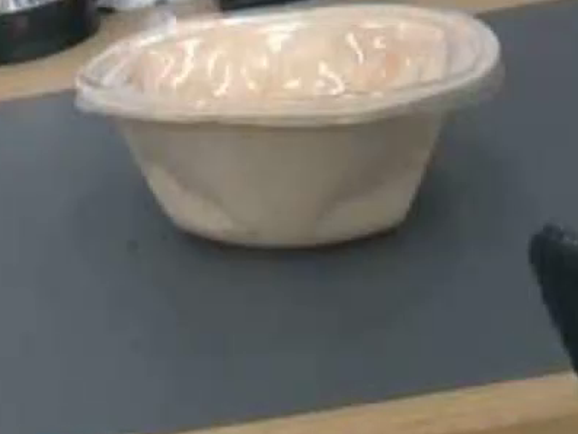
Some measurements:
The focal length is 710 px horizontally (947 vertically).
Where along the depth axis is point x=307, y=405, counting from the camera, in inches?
It's roughly 9.6 inches from the lens.
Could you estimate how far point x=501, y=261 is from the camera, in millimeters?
Point x=501, y=261 sits about 318 millimeters away.
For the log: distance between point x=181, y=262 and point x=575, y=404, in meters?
About 0.173 meters apart.
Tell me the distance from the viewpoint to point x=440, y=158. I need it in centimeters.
Roughly 41.2 centimeters from the viewpoint.
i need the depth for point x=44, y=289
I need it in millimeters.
It's roughly 326 millimeters from the lens.
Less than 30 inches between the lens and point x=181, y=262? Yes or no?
yes
